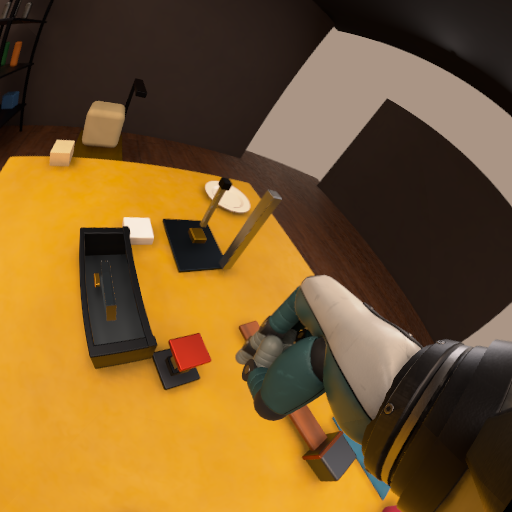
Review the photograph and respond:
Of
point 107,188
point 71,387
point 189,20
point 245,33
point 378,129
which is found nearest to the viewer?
point 71,387

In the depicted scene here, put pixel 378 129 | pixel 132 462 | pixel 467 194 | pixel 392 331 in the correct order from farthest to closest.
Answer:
pixel 378 129, pixel 467 194, pixel 132 462, pixel 392 331

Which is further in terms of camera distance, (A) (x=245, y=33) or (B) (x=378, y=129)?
(B) (x=378, y=129)

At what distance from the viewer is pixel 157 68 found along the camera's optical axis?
1.897 m

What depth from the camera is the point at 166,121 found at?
260.1 centimetres

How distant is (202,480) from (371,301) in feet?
10.320

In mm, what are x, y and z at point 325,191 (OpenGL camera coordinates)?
(1800, 1671, -5413)

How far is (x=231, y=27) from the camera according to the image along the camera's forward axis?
5.839 feet

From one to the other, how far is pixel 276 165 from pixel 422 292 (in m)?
4.280

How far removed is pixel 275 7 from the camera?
64.72 inches

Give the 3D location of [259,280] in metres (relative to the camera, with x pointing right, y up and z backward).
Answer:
(0.011, -0.078, -0.707)

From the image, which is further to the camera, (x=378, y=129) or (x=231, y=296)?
(x=378, y=129)

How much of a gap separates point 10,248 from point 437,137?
5851 millimetres

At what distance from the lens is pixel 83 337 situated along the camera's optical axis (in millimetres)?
318

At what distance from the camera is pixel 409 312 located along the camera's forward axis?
3.537 meters

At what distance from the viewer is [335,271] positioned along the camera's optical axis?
2809 mm

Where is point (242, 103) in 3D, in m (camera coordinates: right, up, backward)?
(-0.210, 2.374, -2.901)

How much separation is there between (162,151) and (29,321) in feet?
9.339

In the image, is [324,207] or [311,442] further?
[324,207]

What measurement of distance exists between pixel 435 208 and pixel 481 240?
1.210m

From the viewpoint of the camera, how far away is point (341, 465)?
32.0cm

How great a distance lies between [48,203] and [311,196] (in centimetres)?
463.2

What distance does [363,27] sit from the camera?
1677mm
